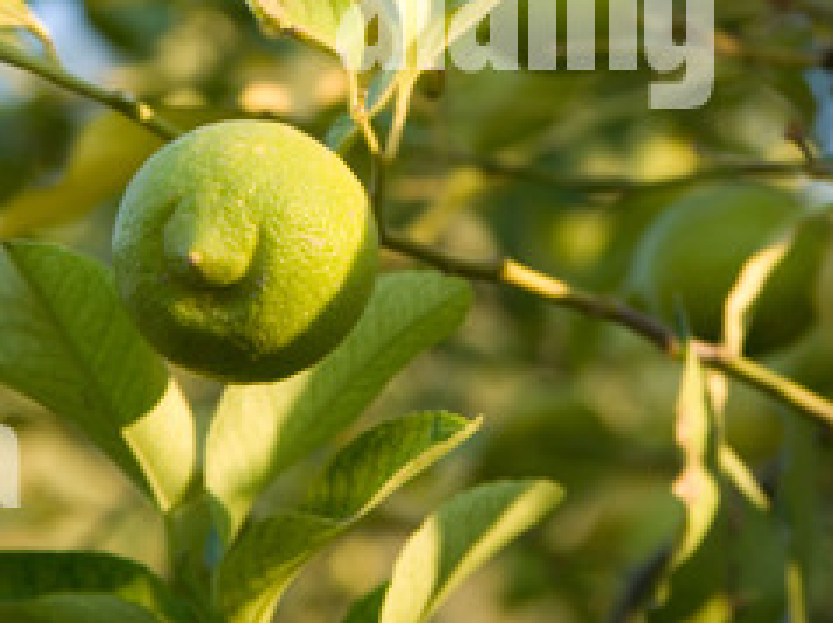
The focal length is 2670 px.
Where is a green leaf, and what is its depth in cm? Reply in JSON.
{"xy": [715, 547], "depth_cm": 74.5}
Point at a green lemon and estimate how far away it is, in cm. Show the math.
Position in the image: (246, 250)
Edge pixels: (113, 243), (376, 257)
Size in the image = √((376 − 113)² + (257 − 243)²) = 263 px
Physical size ≈ 5.9 cm
Distance from the camera = focal length × physical size ÷ size in the image = 2670 × 5.9 ÷ 263 = 59.9 cm
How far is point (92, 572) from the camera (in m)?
0.68
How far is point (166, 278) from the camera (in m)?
0.59
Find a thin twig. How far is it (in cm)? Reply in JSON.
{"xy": [726, 365], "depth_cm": 71.3}
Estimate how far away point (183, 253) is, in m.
0.58
